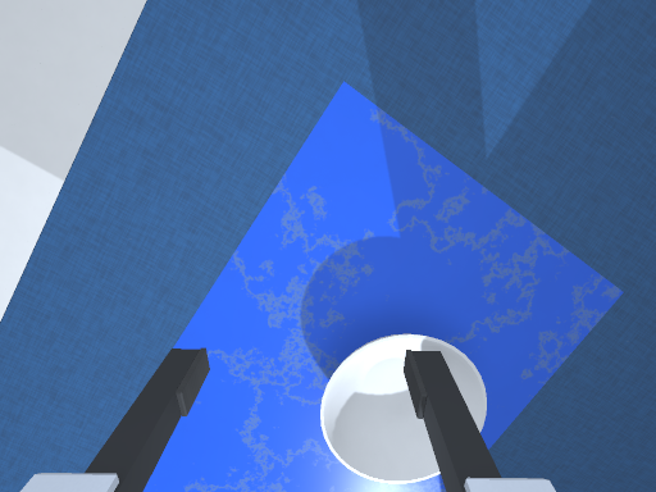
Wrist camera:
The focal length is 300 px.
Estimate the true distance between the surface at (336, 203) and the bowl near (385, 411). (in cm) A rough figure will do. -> 22 cm
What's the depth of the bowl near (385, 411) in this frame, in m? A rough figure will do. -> 0.31 m
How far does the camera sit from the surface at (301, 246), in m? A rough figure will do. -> 0.28 m
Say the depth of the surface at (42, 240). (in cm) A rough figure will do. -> 27 cm
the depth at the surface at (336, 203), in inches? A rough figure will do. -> 11 in
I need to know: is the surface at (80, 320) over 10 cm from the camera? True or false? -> true
